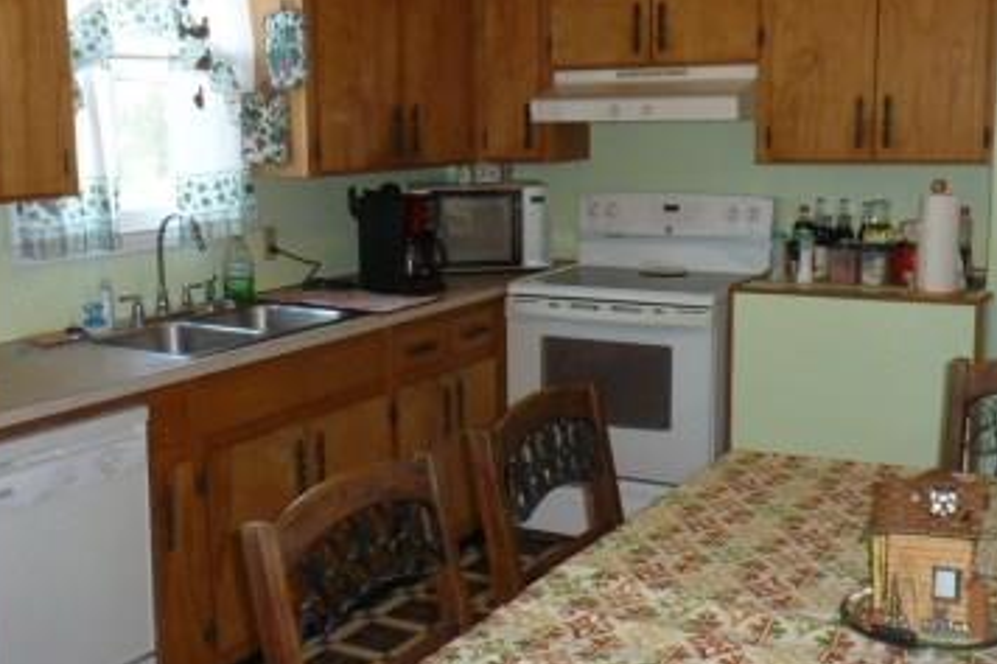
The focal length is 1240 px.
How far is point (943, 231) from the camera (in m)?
3.72
